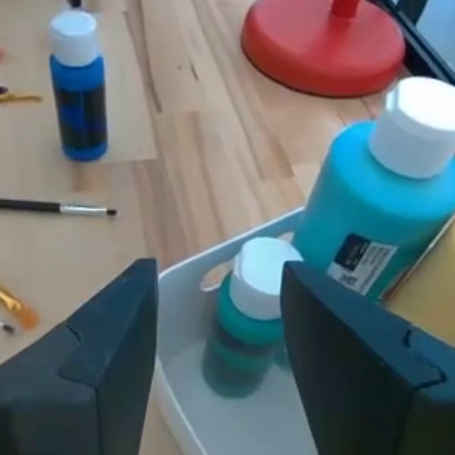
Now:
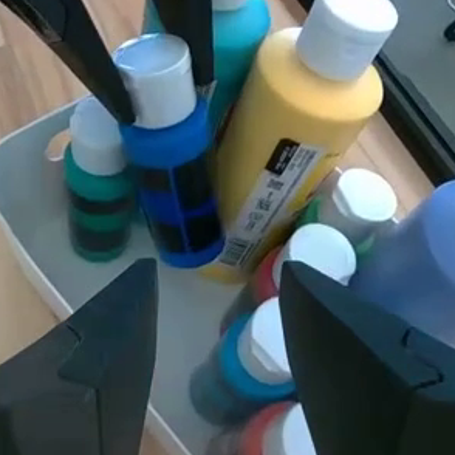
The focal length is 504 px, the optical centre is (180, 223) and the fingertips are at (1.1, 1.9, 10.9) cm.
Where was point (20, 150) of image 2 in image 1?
[180, 278]
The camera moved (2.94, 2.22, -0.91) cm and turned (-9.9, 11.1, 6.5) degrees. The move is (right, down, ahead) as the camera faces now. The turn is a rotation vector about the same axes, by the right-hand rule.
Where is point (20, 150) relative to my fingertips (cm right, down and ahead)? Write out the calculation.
Match in image 1: (180, 278)
Lens distortion: small
Corrected for the turn = (180, 278) rotated by (9.9, -11.1, -6.5) degrees = (83, 196)
Shift in x = 83 − 20 = 63 px
Pixels from centre = 83 − 180 = -97 px
Depth = (focal length × move right − pixels from centre × move ahead) / shift = (504 × 2.94 − (-97) × (-0.91)) / 63 = (1481.76 − 88.27) / 63 = 1393.49 / 63 = 22.1 cm
Right of the camera = (x − centre x) × depth / focal length = (20 − 180) × 22.1 / 504 = -7.0 cm
Down from the camera = (y − centre y) × depth / focal length = (150 − 223) × 22.1 / 504 = -3.2 cm
Offset = (right, down, depth) − fingertips = (-7.0, -3.2, 22.1) − (1.1, 1.9, 10.9) = (-8.1, -5.1, 11.2) cm
If I closed now, would that point be between the fingertips? no
